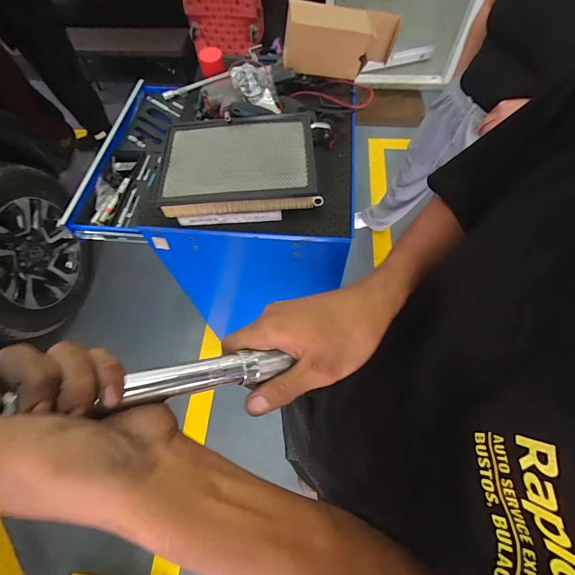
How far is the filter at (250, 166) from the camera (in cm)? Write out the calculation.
Edge pixels: (160, 172), (314, 160)
True span: about 33.3 cm
Apparent span = sqrt((314 - 160)^2 + (172 - 160)^2) = 154 px
Focal length: about 310 px
Depth = focal length * true span / apparent span = 310 * 33.3 / 154 = 67.0 cm
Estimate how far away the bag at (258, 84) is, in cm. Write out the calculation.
Edge pixels: (231, 68), (281, 112)
True span: about 15.4 cm
Apparent span = sqrt((281 - 231)^2 + (112 - 68)^2) = 67 px
Depth = focal length * true span / apparent span = 310 * 15.4 / 67 = 71.3 cm
